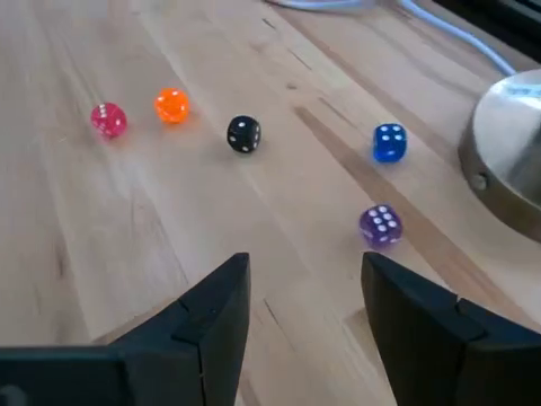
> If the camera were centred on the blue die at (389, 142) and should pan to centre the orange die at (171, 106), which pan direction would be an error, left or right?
right
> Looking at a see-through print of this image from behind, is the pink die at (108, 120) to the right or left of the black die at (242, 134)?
right
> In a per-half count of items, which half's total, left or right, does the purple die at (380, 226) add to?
right
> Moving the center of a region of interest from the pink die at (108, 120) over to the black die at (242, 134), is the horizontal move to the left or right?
right
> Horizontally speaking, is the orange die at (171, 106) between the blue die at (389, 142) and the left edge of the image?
yes
